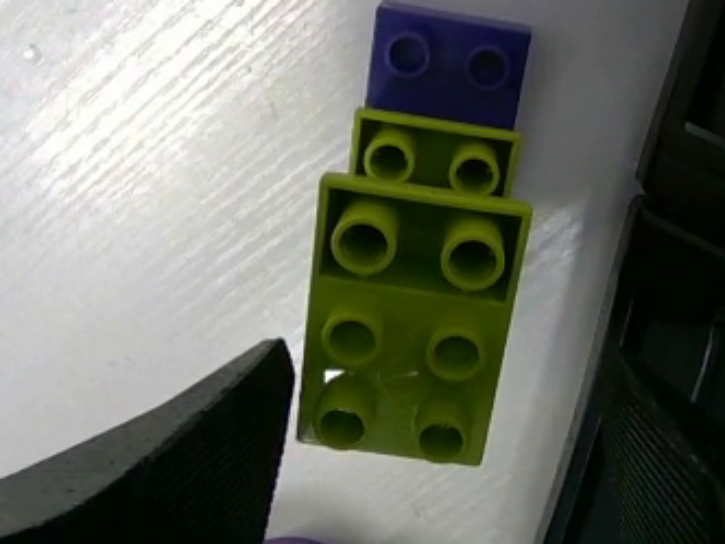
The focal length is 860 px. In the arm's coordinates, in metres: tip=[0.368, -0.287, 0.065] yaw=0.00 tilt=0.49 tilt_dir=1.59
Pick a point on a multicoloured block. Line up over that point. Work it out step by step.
Multicoloured block: at (418, 263)
Going straight down, the gripper lands at: (441, 358)
Gap right in the picture ≈ -0.003 m
Gap up in the picture ≈ 0.022 m
Picture right, in the arm's axes = (cos(yaw), sin(yaw)) = (cos(0.00), sin(0.00)) = (1.000, 0.000)
Picture up, in the arm's axes = (-sin(yaw), cos(yaw)) = (0.000, 1.000)
Move = gap right · picture right + gap up · picture up = -0.003 · (1.000, 0.000) + 0.022 · (0.000, 1.000) = (-0.003, 0.022) m
New position = tip + move = (0.368, -0.287) + (-0.003, 0.022) = (0.365, -0.265) m
Distance to move = √((-0.003)² + 0.022²) = 0.022 m
Lined up already (within 0.02 m)? 0.022 ≥ 0.02, so no
